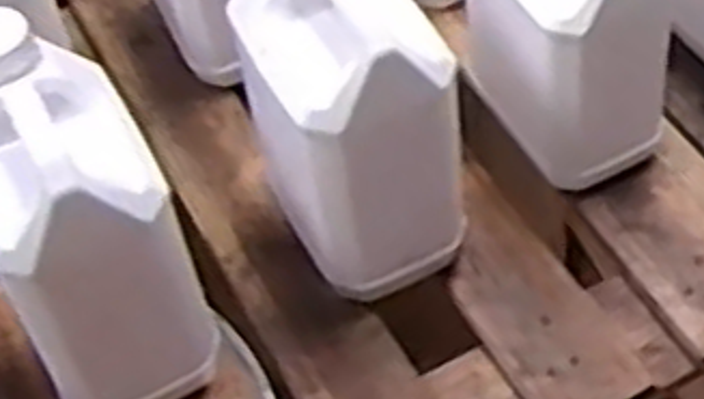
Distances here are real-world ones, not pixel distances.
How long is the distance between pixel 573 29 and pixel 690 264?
8.39 inches

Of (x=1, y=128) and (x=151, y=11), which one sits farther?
(x=151, y=11)

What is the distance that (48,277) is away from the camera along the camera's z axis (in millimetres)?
825

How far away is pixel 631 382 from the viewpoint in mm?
931

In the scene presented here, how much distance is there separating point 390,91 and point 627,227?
277 mm

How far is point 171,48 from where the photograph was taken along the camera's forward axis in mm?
1153

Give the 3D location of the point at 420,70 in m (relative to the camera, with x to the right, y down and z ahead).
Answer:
(0.042, -0.079, 0.821)

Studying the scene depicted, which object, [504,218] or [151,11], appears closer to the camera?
[504,218]

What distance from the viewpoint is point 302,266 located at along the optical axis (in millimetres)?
1007

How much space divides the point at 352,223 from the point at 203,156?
0.258 metres

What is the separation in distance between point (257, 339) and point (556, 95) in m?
0.285

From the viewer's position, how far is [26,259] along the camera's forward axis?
78.5 cm

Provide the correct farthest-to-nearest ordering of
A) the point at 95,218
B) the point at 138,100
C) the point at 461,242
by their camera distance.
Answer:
the point at 138,100 → the point at 461,242 → the point at 95,218

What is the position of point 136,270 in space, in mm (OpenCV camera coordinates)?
(-130, 43, 835)

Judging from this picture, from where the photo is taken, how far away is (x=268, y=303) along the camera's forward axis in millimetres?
1009

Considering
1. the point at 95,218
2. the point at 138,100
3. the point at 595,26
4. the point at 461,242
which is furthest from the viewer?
the point at 138,100

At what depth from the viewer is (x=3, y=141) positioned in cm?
82.5

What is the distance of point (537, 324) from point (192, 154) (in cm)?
34.5

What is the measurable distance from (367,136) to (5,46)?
0.735 ft

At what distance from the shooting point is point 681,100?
3.475ft

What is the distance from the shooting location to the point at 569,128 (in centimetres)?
95.7

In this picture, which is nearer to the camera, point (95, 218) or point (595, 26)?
point (95, 218)

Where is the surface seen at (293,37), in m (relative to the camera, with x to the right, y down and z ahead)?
(-0.038, -0.106, 0.886)
